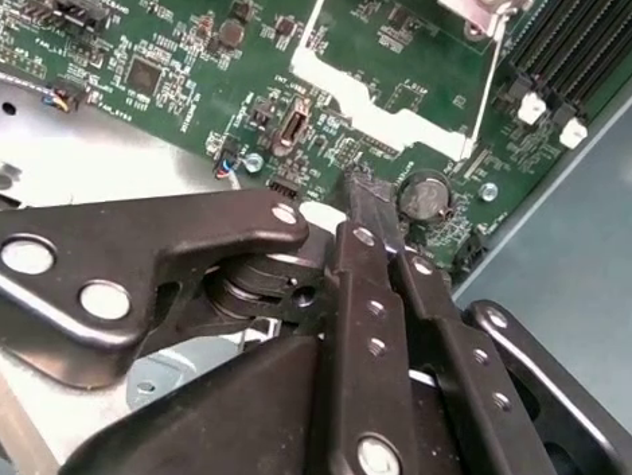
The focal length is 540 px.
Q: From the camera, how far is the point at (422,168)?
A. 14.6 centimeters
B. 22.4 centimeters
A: B.
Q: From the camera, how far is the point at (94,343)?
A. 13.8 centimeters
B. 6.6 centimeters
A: B.
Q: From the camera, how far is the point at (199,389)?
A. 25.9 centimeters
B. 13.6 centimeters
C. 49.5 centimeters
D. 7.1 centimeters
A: D.
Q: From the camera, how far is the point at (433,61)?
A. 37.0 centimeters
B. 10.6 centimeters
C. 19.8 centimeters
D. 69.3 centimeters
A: C.
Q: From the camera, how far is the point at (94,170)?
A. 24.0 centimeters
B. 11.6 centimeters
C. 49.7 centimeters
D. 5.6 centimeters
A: A.
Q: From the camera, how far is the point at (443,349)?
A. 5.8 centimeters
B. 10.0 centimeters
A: B.
